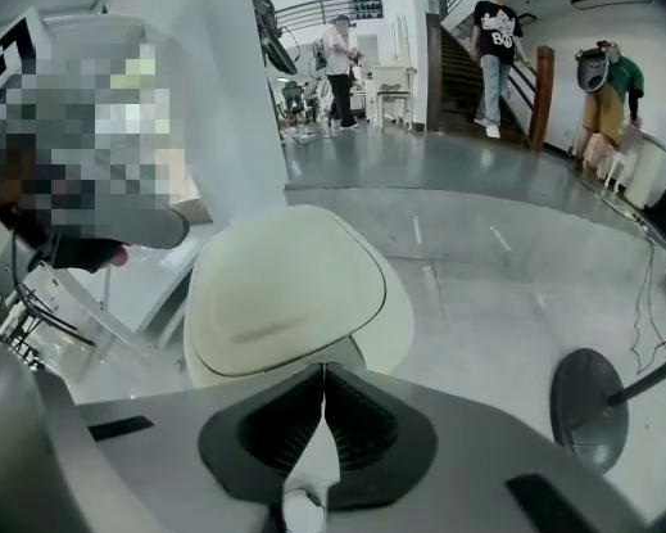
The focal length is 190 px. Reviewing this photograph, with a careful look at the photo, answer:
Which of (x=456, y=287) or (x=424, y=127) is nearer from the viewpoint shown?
(x=456, y=287)

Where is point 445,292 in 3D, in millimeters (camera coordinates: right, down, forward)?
(397, 91, 618)

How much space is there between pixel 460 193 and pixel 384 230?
288 mm

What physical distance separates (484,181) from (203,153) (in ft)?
3.237

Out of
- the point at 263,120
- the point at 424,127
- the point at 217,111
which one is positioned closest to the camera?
the point at 217,111

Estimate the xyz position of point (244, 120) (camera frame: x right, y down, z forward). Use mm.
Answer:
(-246, -411, 426)

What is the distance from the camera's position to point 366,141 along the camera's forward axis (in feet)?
4.257

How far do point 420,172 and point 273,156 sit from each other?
56.2 centimetres

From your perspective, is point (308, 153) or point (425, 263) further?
point (308, 153)

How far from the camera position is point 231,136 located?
16.46 inches

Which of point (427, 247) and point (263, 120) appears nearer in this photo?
point (263, 120)

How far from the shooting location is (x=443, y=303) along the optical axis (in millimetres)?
587

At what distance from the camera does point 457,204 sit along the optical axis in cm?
55.4

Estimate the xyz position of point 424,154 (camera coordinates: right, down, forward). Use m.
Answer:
(0.511, -0.620, 0.922)

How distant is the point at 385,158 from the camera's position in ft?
2.887

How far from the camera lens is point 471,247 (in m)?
0.640

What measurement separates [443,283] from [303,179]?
66.9 centimetres

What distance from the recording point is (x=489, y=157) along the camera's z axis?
942mm

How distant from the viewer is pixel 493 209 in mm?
525

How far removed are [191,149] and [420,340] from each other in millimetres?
872

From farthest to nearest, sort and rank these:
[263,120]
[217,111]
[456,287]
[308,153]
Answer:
[308,153], [456,287], [263,120], [217,111]

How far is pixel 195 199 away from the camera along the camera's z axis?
74.2 centimetres

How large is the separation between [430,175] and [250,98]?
0.677 meters
